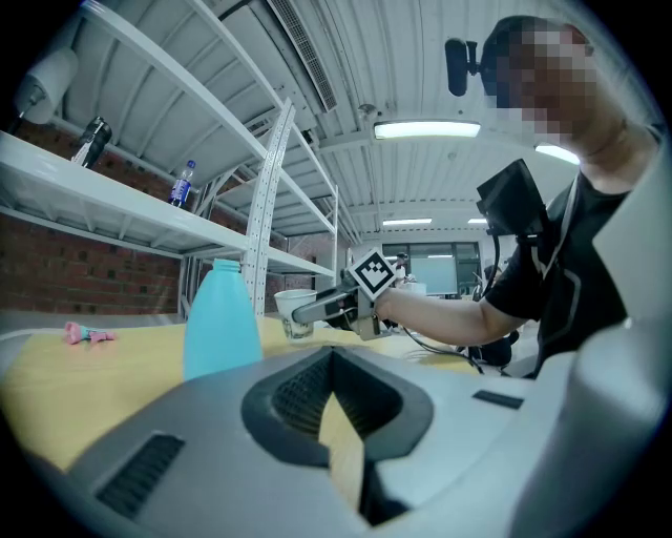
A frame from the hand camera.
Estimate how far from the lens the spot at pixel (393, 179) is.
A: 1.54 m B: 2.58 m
B
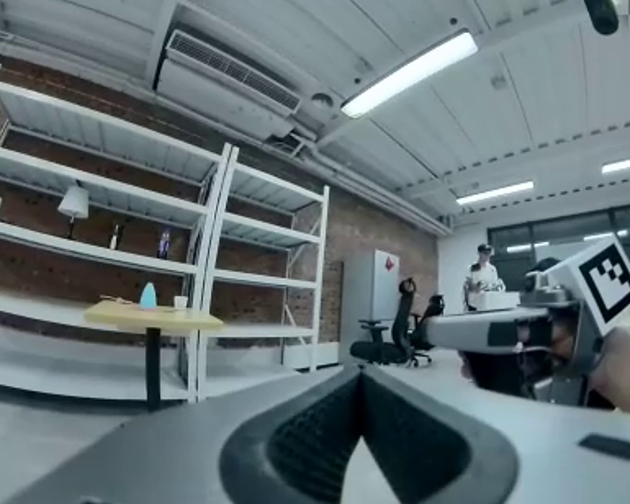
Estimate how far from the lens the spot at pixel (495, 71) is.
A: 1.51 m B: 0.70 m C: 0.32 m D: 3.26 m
A
